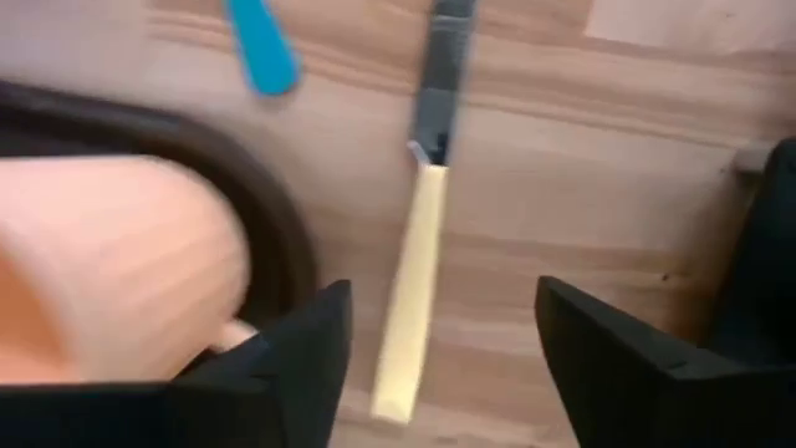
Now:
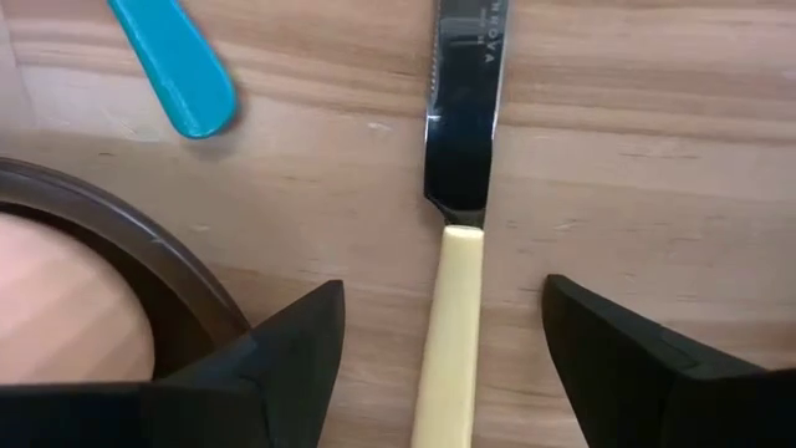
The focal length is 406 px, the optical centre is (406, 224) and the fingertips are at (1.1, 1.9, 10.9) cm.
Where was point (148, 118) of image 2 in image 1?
[236, 80]
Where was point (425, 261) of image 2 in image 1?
[403, 194]
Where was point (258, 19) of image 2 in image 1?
[316, 25]
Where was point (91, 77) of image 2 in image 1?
[200, 51]
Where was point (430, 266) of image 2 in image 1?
[405, 197]
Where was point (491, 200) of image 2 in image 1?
[453, 151]
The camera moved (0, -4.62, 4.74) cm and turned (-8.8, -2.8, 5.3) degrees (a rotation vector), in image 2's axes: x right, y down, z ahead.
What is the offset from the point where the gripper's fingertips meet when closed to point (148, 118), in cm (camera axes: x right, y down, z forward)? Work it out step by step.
Same point in image 1: (236, 80)
Lens distortion: small
With the camera's turn undone = (236, 80) rotated by (8.8, 2.8, -5.3) degrees = (233, 26)
Shift in y = 26 − 118 = -92 px
Pixels from centre = 26 − 224 = -198 px
Depth = (focal length × move down − pixels from centre × move ahead) / shift = (406 × (-4.62) − (-198) × 4.74) / (-92) = (-1875.72 − (-938.52)) / (-92) = -937.2 / (-92) = 10.2 cm
Right of the camera = (x − centre x) × depth / focal length = (148 − 406) × 10.2 / 406 = -6.5 cm
Down from the camera = (y − centre y) × depth / focal length = (118 − 224) × 10.2 / 406 = -2.7 cm
Offset = (right, down, depth) − fingertips = (-6.5, -2.7, 10.2) − (1.1, 1.9, 10.9) = (-7.6, -4.6, -0.7) cm
Between the fingers? no
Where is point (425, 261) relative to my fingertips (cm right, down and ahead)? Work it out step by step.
Same point in image 1: (403, 194)
Lens distortion: small
With the camera's turn undone = (403, 194) rotated by (8.8, 2.8, -5.3) degrees = (417, 130)
Shift in y = 130 − 261 = -131 px
Pixels from centre = 130 − 224 = -94 px
Depth = (focal length × move down − pixels from centre × move ahead) / shift = (406 × (-4.62) − (-94) × 4.74) / (-131) = (-1875.72 − (-445.56)) / (-131) = -1430.16 / (-131) = 10.9 cm
Right of the camera = (x − centre x) × depth / focal length = (425 − 406) × 10.9 / 406 = 0.5 cm
Down from the camera = (y − centre y) × depth / focal length = (261 − 224) × 10.9 / 406 = 1.0 cm
Offset = (right, down, depth) − fingertips = (0.5, 1.0, 10.9) − (1.1, 1.9, 10.9) = (-0.6, -0.9, 0.0) cm
Between the fingers? yes
